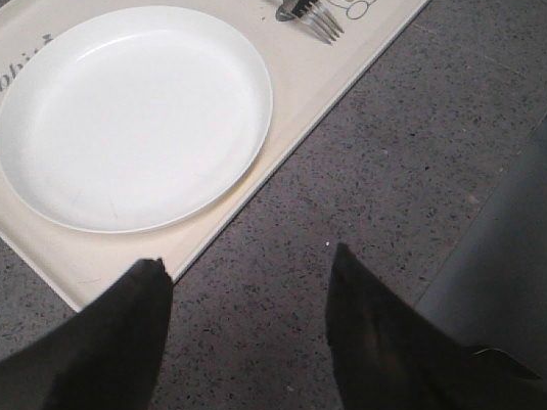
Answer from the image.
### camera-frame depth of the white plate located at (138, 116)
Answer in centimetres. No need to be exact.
approximately 35 centimetres

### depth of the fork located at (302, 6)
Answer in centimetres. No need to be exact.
approximately 38 centimetres

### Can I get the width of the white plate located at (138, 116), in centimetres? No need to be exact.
approximately 18 centimetres

